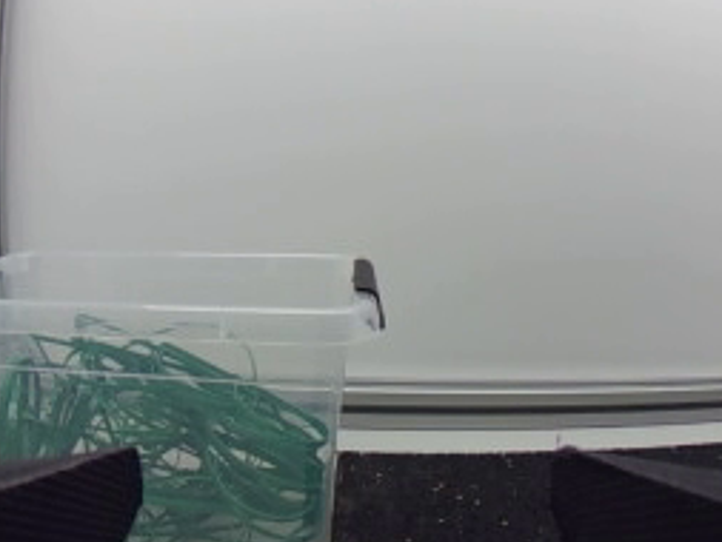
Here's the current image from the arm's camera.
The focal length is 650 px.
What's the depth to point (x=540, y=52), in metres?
~0.591 m.
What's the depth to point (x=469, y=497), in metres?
~0.441 m.
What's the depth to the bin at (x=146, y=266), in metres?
~0.471 m.
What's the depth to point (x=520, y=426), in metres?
~0.599 m.
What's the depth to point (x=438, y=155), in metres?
~0.608 m.
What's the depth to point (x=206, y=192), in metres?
~0.611 m.
